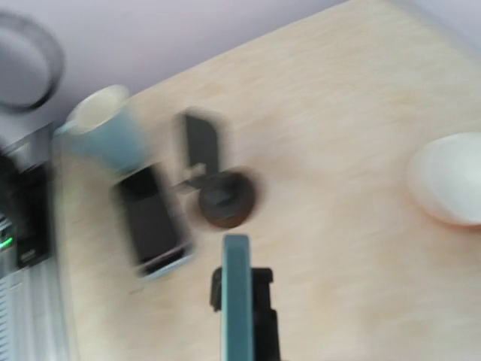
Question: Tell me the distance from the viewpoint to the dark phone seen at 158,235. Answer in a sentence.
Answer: The z-distance from the camera to the dark phone seen at 158,235 is 0.474 m.

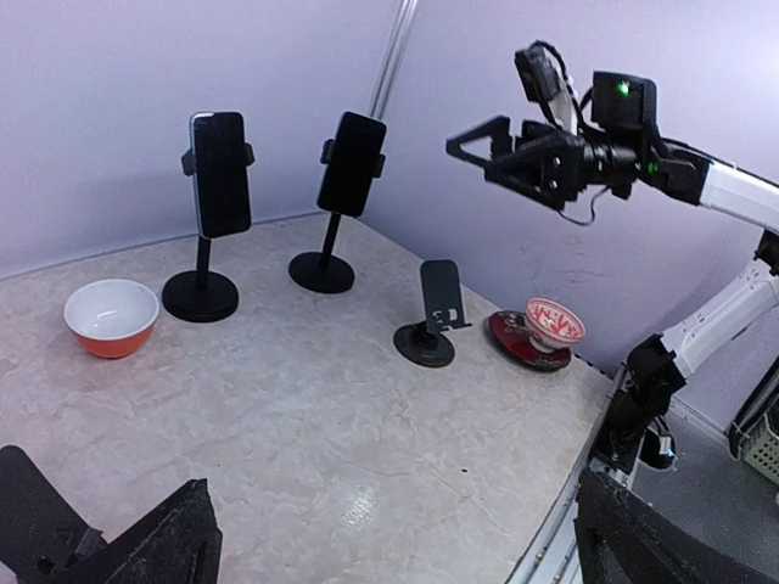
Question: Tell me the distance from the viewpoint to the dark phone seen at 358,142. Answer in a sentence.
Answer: The z-distance from the camera to the dark phone seen at 358,142 is 0.579 m.

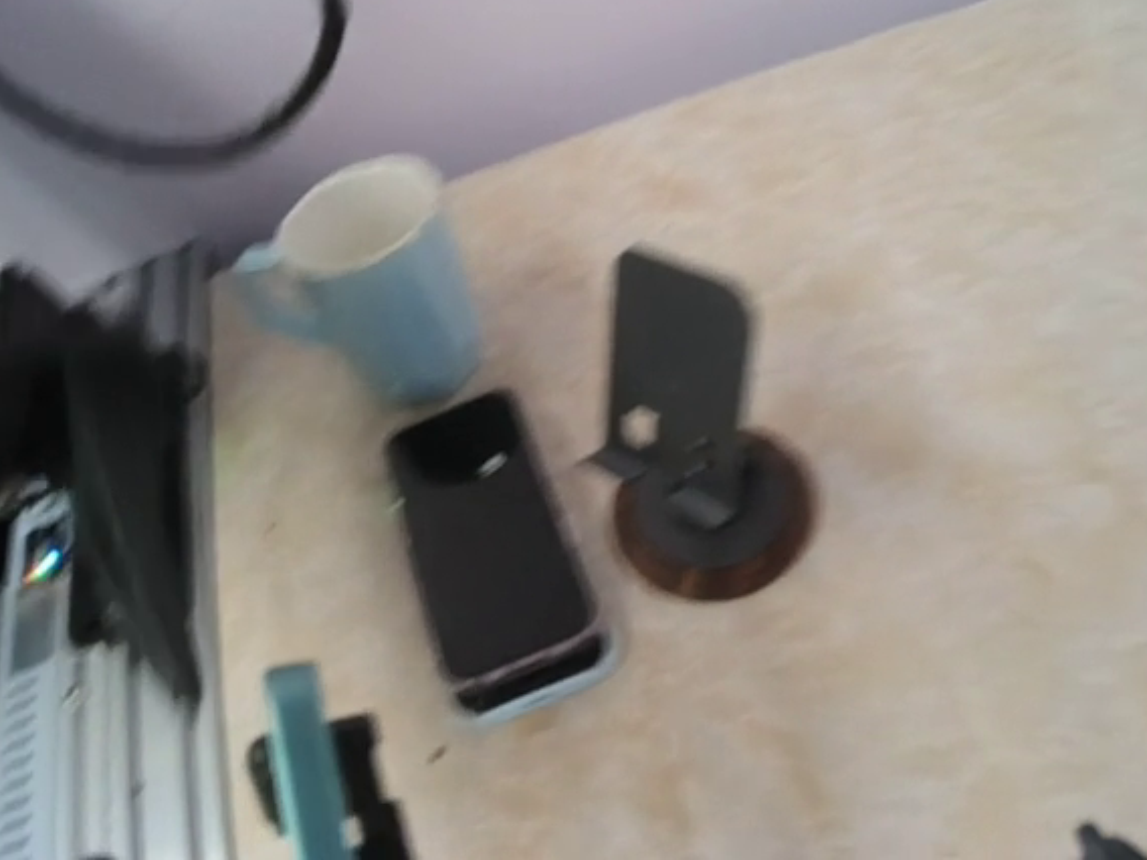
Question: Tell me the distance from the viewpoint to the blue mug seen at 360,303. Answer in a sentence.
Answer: The z-distance from the camera to the blue mug seen at 360,303 is 0.478 m.

